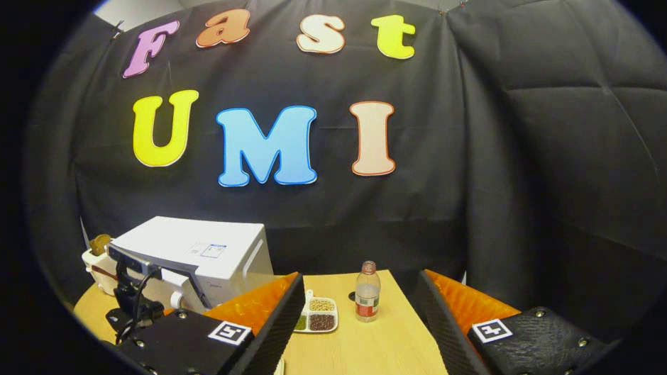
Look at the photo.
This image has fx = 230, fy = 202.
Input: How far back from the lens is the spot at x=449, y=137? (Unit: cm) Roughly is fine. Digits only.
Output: 67
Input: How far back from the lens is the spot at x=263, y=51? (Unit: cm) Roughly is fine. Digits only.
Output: 61
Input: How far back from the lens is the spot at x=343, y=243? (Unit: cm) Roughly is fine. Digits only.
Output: 74
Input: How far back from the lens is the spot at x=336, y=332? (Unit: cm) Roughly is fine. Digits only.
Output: 43
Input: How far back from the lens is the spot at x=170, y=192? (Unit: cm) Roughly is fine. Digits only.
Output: 63
